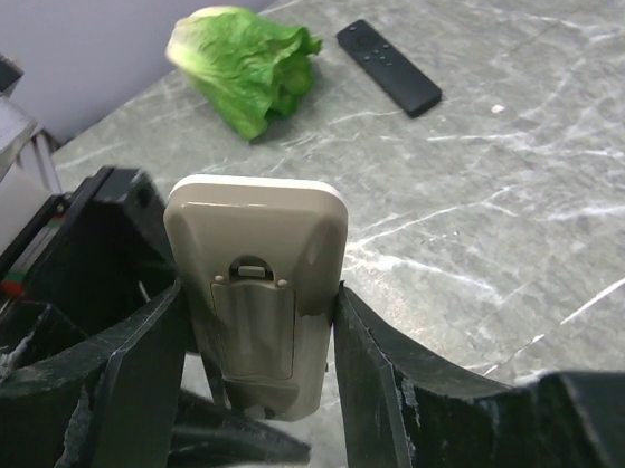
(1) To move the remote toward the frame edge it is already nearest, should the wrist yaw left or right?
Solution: left
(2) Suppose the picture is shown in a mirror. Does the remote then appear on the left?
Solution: yes
